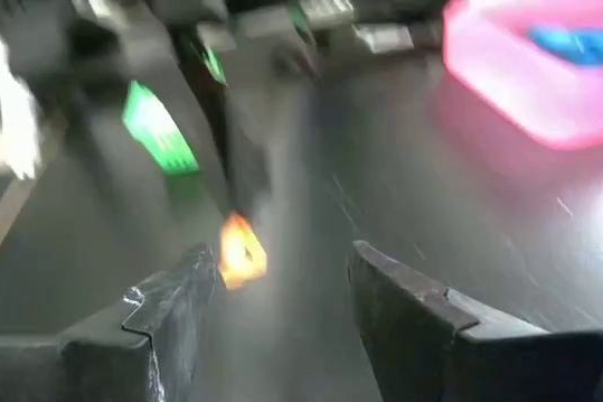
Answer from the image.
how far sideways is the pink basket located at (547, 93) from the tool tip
right 0.215 meters

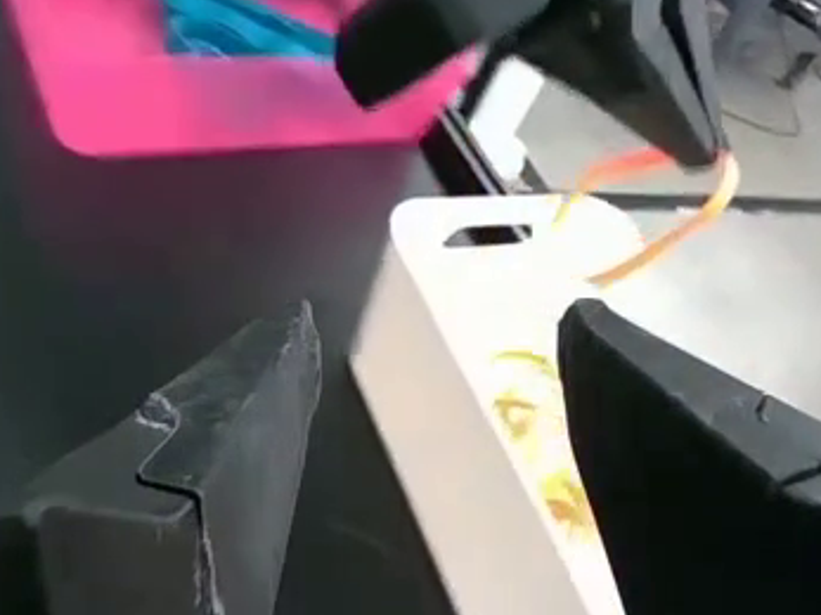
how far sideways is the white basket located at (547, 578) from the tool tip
right 0.043 meters

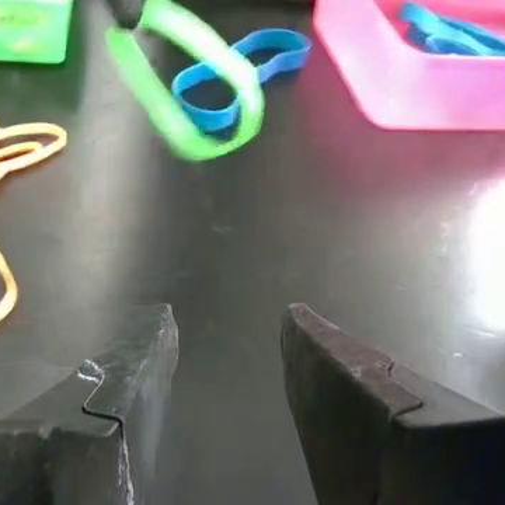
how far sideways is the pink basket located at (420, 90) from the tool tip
right 0.149 meters

